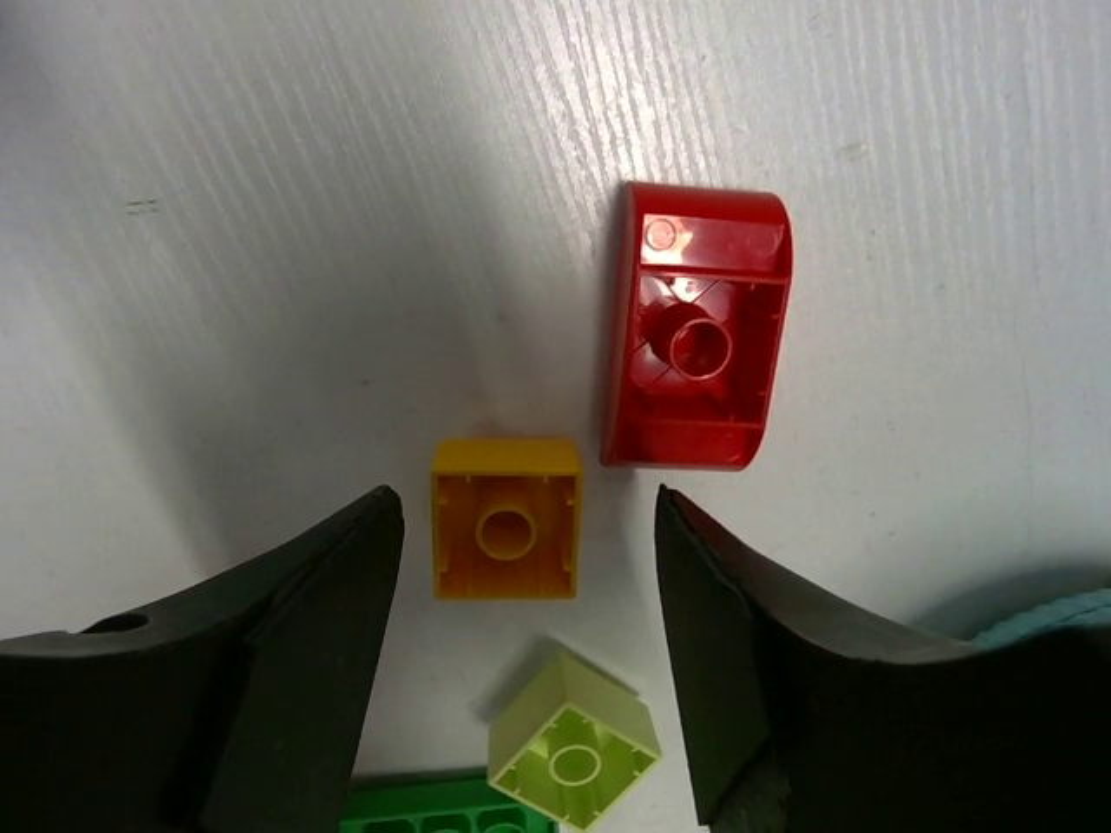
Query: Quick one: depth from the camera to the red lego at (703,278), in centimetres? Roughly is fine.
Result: roughly 13 centimetres
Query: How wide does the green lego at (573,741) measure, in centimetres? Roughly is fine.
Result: roughly 4 centimetres
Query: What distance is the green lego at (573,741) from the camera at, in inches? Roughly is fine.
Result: roughly 7 inches
